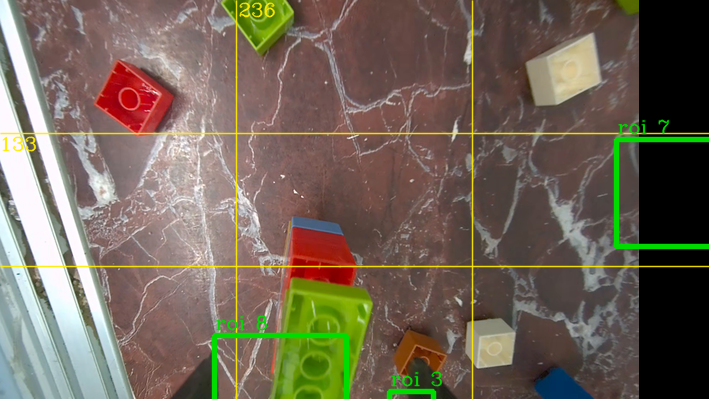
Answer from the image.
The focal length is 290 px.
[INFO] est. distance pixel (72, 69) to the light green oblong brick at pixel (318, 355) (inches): 9
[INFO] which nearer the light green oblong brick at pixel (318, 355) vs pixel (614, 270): light green oblong brick at pixel (318, 355)
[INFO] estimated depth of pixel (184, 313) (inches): 10
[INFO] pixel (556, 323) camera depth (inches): 11
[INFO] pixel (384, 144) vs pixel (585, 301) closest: pixel (384, 144)
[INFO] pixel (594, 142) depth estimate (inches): 9
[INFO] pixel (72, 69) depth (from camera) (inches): 8
